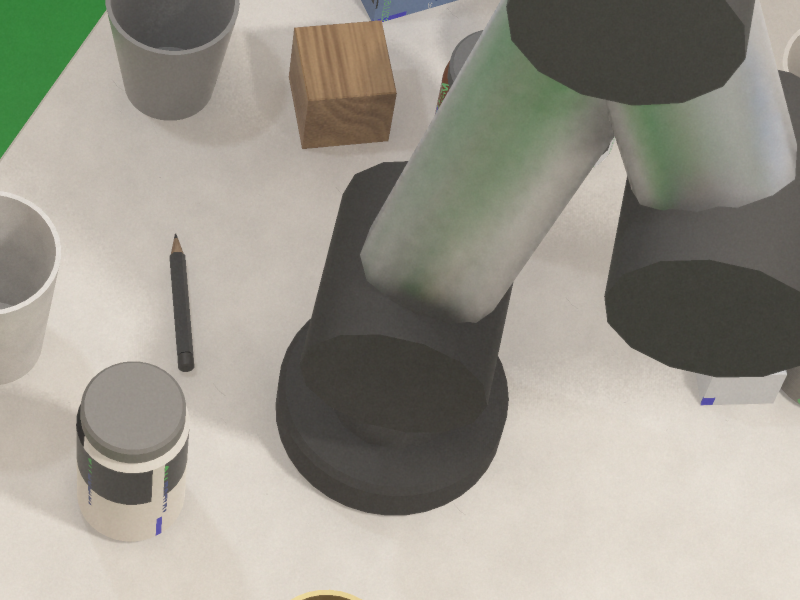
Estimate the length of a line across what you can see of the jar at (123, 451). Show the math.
Real span ≈ 6.2 cm
Endpoints: (76, 451), (187, 451)
Span in pixels = 187 - 76 = 111 px
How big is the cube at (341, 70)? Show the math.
Real span ≈ 7.7 cm
Endpoints: (337, 24), (348, 144)
Span in pixels = sqrt((348 - 337)^2 + (144 - 24)^2) = 121 px
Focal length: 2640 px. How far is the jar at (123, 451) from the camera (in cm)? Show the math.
Depth = focal length * real span / span in pixels = 2640 * 6.2 / 111 = 147.5 cm
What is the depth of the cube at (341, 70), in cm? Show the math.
Depth = focal length * real span / span in pixels = 2640 * 7.7 / 121 = 168.0 cm
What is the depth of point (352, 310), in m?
1.43
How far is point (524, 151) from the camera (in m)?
1.27
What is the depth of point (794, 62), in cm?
170.4
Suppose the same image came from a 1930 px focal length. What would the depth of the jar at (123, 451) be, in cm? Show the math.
Depth = focal length * real span / span in pixels = 1930 * 6.2 / 111 = 107.8 cm
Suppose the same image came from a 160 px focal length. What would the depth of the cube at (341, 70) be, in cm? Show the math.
Depth = focal length * real span / span in pixels = 160 * 7.7 / 121 = 10.2 cm
